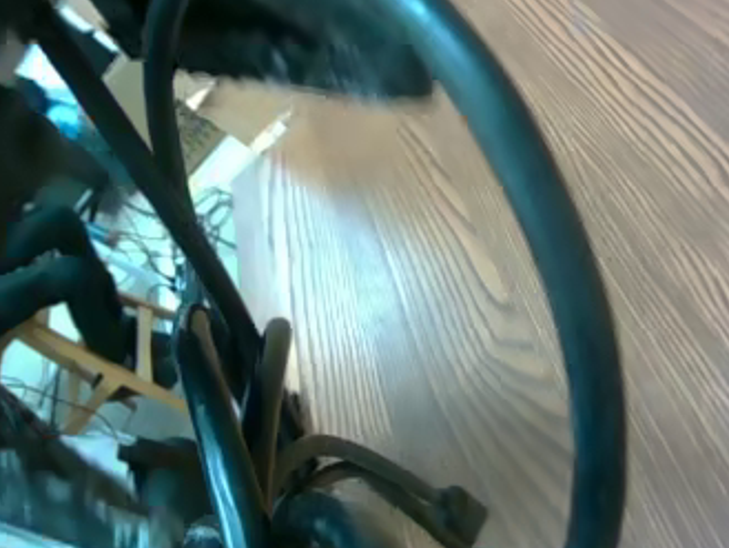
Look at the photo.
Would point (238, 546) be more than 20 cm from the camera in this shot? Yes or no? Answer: no
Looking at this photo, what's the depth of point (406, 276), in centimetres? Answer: 61
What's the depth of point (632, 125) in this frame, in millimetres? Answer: 528
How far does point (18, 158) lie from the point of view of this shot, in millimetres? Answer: 130
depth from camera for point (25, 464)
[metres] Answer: 0.08
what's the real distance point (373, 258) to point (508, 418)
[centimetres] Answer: 23
